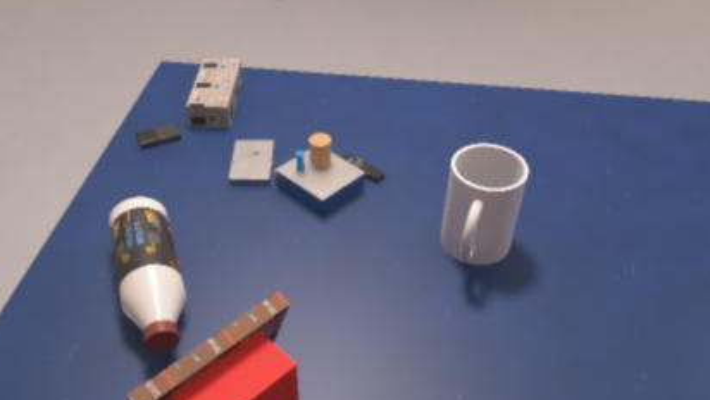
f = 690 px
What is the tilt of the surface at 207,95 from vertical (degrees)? 90
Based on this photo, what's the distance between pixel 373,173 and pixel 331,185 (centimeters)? 7
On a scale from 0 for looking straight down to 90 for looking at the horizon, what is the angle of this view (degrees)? 49
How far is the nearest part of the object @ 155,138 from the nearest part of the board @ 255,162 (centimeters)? 7
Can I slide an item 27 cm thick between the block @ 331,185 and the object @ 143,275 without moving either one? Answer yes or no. no
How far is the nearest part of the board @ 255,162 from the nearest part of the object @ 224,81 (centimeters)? 4
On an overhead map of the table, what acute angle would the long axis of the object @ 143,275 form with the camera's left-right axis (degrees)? 70
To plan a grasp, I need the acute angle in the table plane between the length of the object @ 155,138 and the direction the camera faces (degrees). 62
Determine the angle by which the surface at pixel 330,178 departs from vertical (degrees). 90
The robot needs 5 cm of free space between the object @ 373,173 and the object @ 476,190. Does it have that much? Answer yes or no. yes
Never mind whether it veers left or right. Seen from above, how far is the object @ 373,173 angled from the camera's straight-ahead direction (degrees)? 48
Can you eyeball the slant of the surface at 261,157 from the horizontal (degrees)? 1
